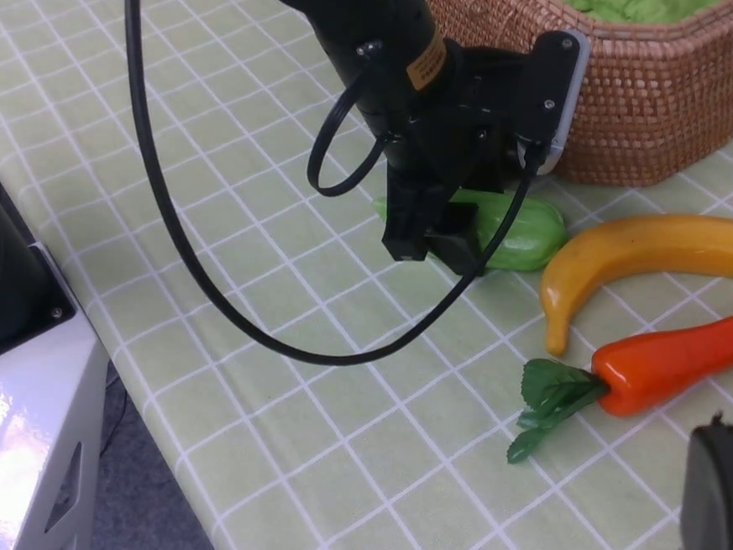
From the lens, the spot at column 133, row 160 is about 0.640 m away.
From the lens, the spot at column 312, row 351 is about 0.490 m away.
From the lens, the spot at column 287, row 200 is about 0.587 m away.
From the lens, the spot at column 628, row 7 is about 0.613 m away.
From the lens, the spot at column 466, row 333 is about 0.482 m away.
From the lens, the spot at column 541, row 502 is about 0.401 m away.
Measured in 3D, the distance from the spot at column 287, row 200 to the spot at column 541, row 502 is 0.300 m.
